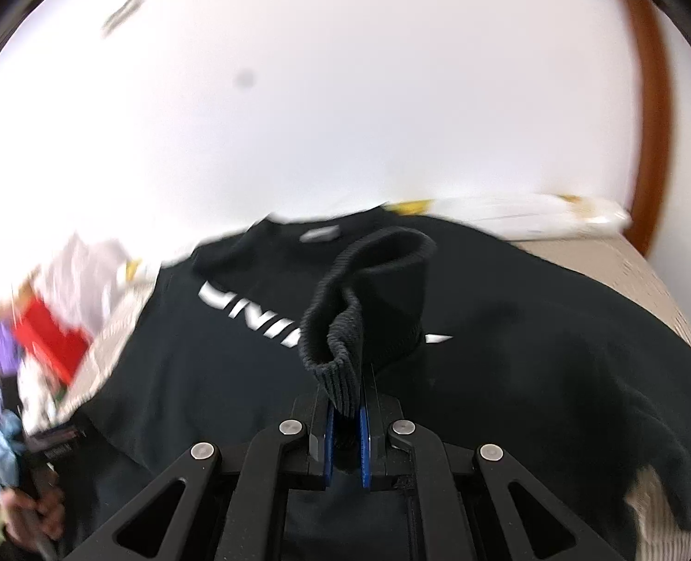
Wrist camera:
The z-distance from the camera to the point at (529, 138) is 30 cm.
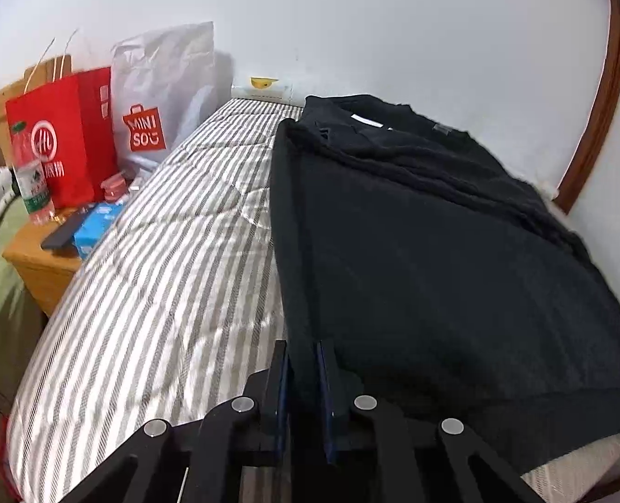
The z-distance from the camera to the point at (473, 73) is 49 cm.
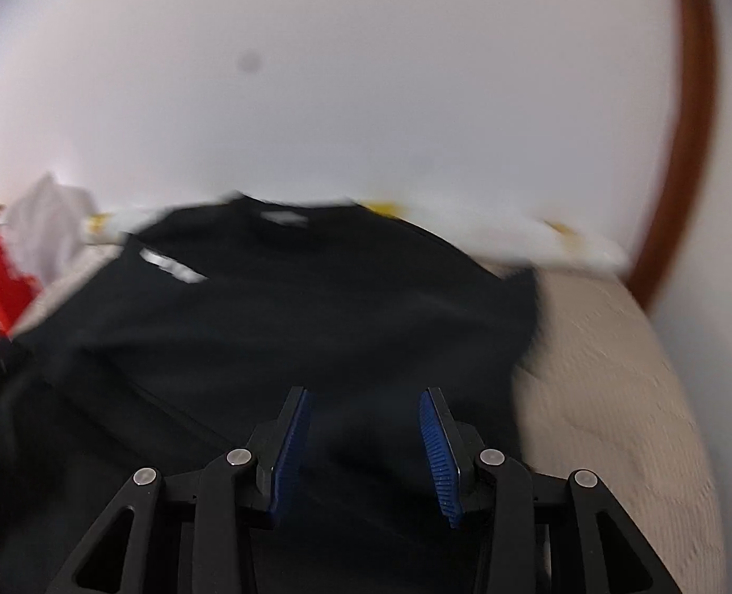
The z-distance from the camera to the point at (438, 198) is 43 cm.
